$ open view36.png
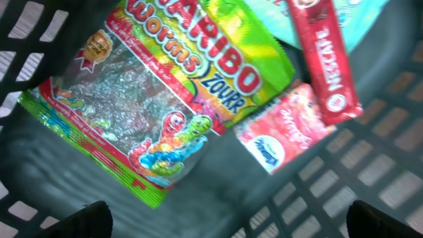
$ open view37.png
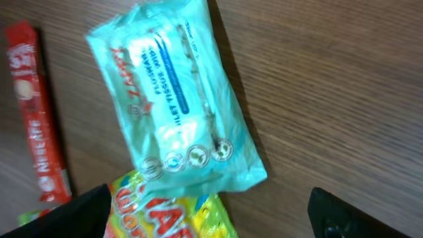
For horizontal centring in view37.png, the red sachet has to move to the right.
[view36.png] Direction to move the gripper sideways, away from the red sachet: left.
